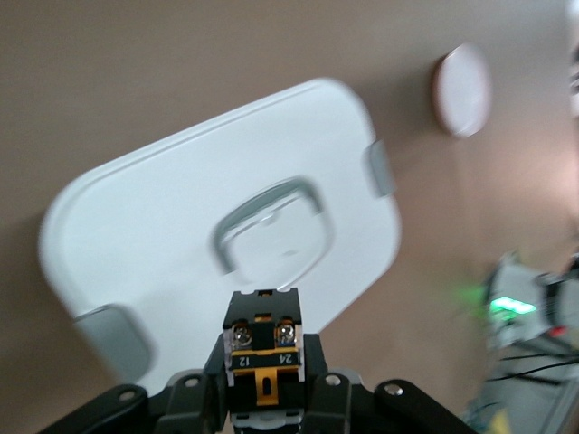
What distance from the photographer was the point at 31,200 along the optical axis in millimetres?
349

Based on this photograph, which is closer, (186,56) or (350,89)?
(186,56)

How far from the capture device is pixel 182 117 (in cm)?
43.1

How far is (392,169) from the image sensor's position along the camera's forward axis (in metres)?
0.61

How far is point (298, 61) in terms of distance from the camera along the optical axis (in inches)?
20.56

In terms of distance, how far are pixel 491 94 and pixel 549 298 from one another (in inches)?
18.87

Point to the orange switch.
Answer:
(261,354)

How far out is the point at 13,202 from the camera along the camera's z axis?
0.34 m

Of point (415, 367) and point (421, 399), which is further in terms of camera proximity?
point (415, 367)

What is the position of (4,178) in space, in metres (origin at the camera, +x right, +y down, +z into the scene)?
(-0.278, -0.041, 0.336)

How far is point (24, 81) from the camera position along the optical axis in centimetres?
34.0

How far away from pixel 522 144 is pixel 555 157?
9.70 inches

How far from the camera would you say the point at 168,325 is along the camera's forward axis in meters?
0.28

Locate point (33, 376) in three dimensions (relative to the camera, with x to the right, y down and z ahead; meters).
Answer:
(-0.267, 0.161, 0.359)

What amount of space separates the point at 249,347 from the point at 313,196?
10.29 inches

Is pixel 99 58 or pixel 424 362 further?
pixel 424 362

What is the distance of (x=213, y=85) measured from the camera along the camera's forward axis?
1.476 feet

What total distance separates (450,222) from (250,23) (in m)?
0.54
